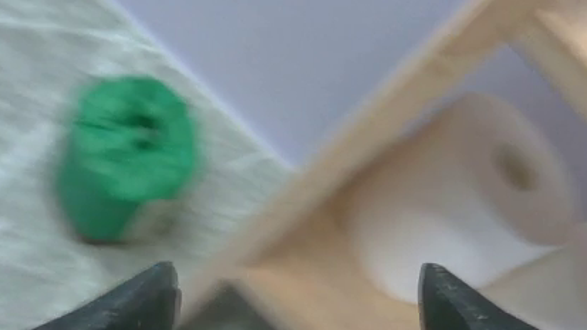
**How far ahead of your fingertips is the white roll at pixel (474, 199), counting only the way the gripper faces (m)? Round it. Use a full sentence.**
Along where the gripper points, the separation between its tips and the white roll at pixel (474, 199) is 0.12 meters.

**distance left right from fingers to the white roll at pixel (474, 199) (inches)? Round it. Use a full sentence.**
I need to move sideways to line up with the white roll at pixel (474, 199), and the move is 4 inches to the right.

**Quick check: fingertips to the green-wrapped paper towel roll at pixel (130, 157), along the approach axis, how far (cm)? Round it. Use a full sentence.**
In the gripper's forward direction, the gap from the tips to the green-wrapped paper towel roll at pixel (130, 157) measures 22 centimeters.

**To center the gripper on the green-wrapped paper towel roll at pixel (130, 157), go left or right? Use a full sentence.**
The lateral correction needed for the green-wrapped paper towel roll at pixel (130, 157) is to the left.

